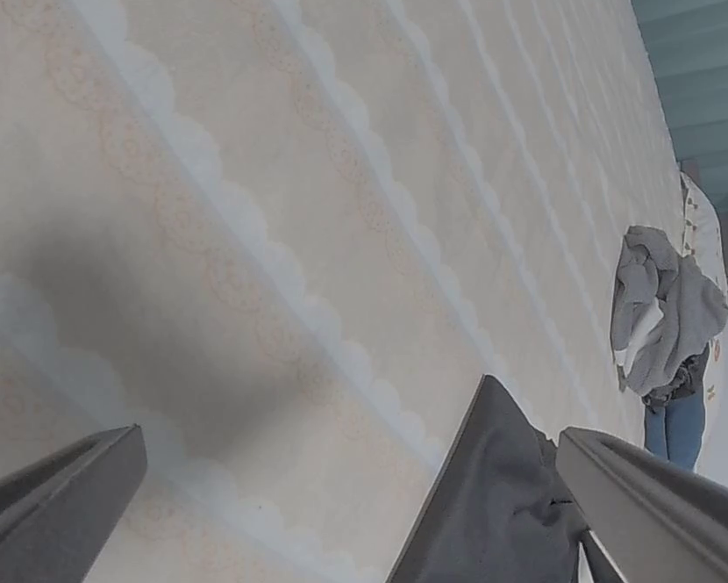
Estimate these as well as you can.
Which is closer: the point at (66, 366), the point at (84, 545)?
the point at (84, 545)
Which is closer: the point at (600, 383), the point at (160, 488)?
the point at (160, 488)
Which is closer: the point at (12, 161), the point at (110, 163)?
the point at (12, 161)
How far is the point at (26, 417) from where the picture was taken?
~11.0 centimetres
